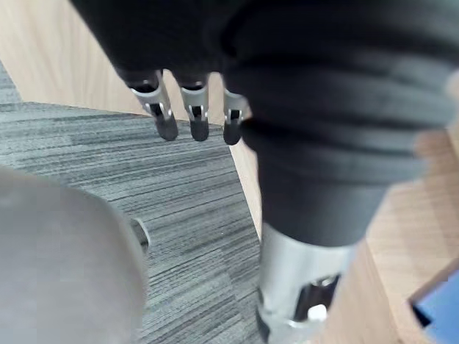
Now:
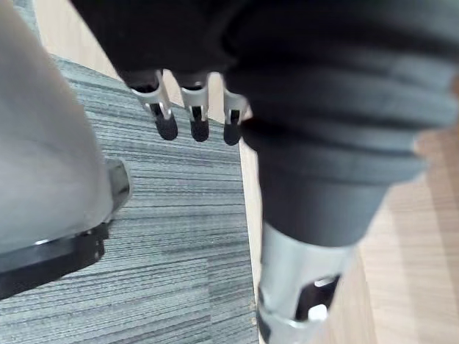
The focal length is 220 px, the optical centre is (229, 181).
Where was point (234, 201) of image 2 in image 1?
[233, 191]
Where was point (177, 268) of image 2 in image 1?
[197, 263]
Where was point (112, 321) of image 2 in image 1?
[154, 320]
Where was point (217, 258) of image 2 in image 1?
[229, 246]
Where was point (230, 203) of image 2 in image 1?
[230, 195]
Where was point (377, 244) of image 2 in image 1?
hidden
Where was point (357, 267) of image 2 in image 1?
hidden
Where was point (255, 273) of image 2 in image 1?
hidden
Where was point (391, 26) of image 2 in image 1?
on the gripper
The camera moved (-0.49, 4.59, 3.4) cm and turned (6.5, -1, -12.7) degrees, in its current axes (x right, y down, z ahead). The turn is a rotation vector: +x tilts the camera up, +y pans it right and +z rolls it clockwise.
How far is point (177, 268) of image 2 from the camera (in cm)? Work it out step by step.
Same point in image 1: (197, 263)
Lens distortion: small
Corrected for the turn = (197, 263) rotated by (-6.5, 1, 12.7) degrees = (179, 283)
Parallax in y = 283 - 268 = 15 px
Pixels from centre = 283 - 181 = 102 px
Depth = (focal length · move down - pixels from centre · move ahead) / parallax = (220 · 4.59 - 102 · 3.4) / 15 = (1009.8 - 346.8) / 15 = 663 / 15 = 44.2 cm
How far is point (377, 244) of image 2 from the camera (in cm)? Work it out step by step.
Same point in image 1: hidden, so can't triangulate
Depth ≈ 56.3 cm
